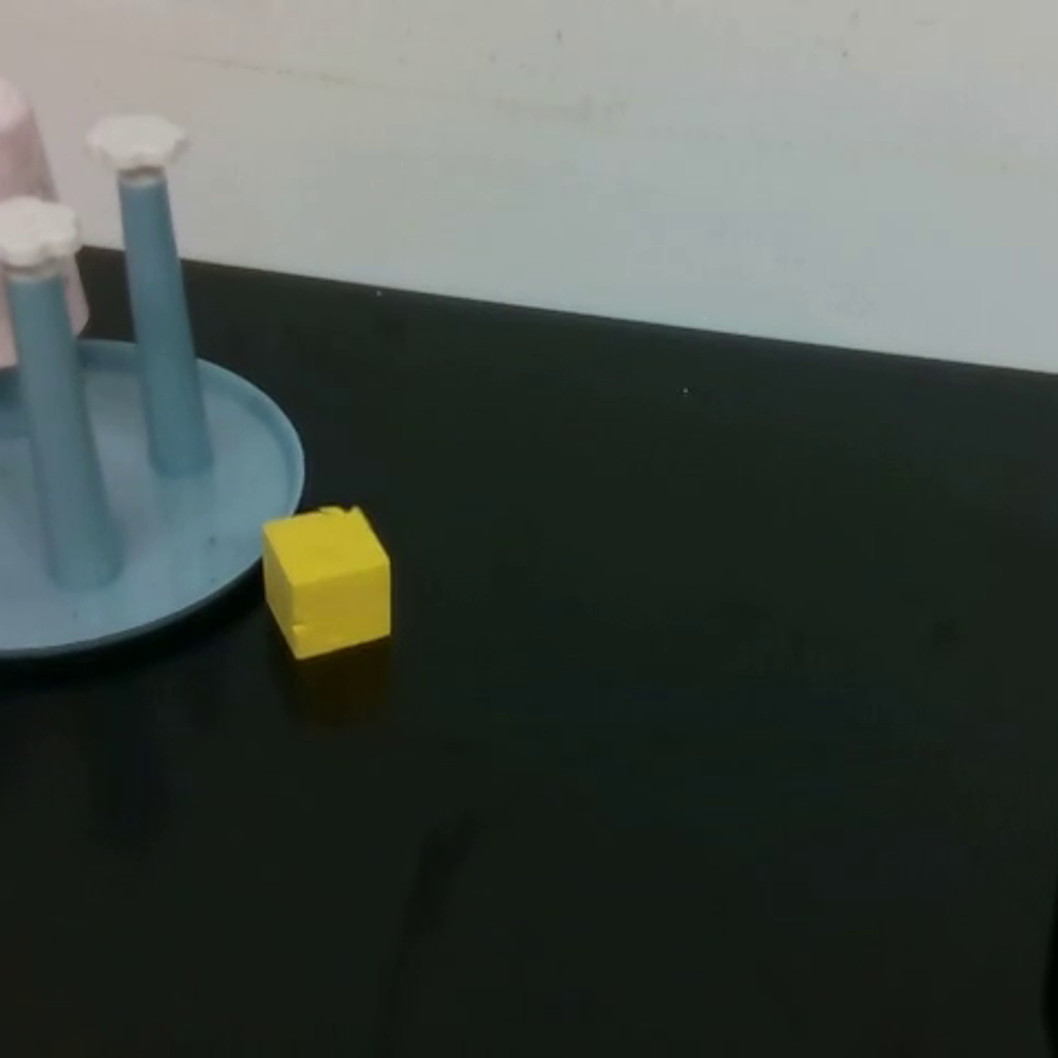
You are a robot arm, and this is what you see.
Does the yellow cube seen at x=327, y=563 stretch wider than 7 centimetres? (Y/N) N
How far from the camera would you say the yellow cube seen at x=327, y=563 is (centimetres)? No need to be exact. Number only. 34
